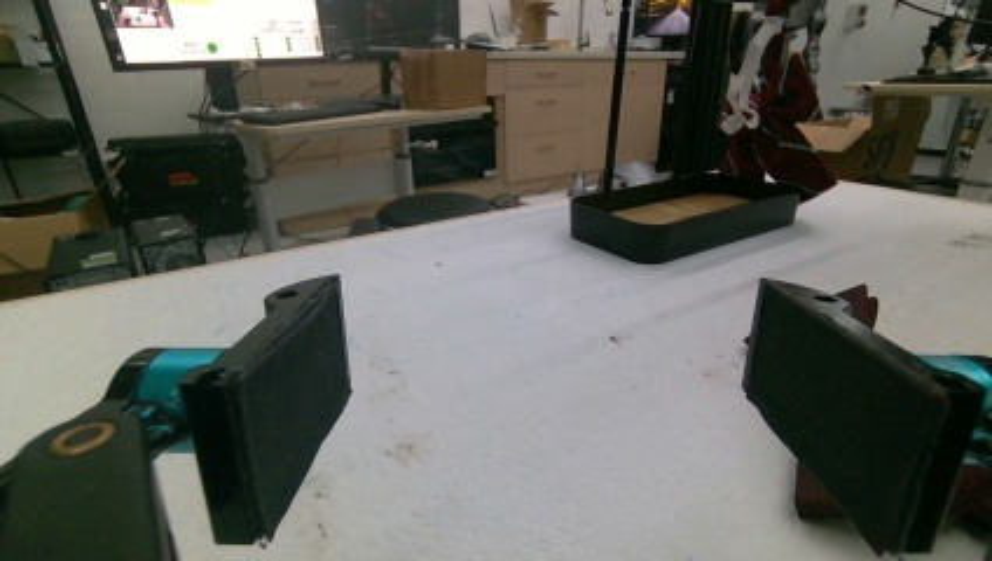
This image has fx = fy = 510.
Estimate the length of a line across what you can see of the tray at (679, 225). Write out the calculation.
Actual span: about 19.8 cm
Opposite edges: (575, 238), (798, 196)
Span in the image = sqrt((798 - 575)^2 + (238 - 196)^2) = 227 px
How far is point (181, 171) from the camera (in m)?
2.153
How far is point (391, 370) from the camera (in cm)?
24.7
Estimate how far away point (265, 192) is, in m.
1.681
